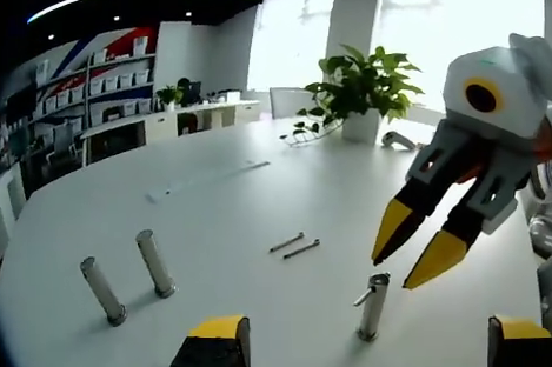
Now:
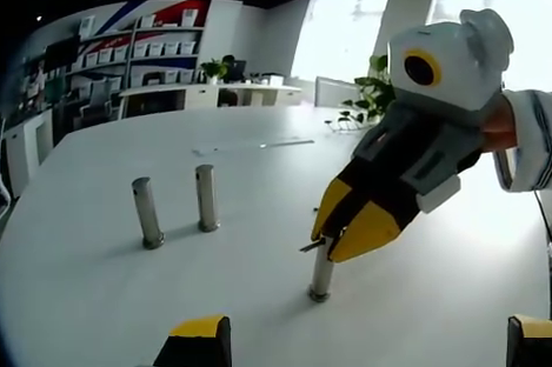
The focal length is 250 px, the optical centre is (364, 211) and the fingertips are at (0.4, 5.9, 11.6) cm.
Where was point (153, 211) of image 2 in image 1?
[108, 287]
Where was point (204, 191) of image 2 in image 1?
[149, 256]
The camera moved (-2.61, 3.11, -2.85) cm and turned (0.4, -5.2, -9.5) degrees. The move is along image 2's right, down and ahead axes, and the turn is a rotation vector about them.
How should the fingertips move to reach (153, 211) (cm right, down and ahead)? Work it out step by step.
Match in image 1: (108, 287)
Lens distortion: too large to triangulate
Estimated depth ≈ 16.8 cm
Right of the camera ≈ -19.3 cm
Down from the camera ≈ -0.1 cm
From the fingertips = (right, down, depth) − fingertips = (-19.3, -0.1, 16.8) − (0.4, 5.9, 11.6) = (-19.7, -6.0, 5.2) cm
Between the fingers? no
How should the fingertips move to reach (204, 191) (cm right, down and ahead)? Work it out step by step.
Match in image 1: (149, 256)
Lens distortion: too large to triangulate
Estimated depth ≈ 20.1 cm
Right of the camera ≈ -15.2 cm
Down from the camera ≈ -2.0 cm
From the fingertips = (right, down, depth) − fingertips = (-15.2, -2.0, 20.1) − (0.4, 5.9, 11.6) = (-15.6, -7.9, 8.5) cm
Between the fingers? no
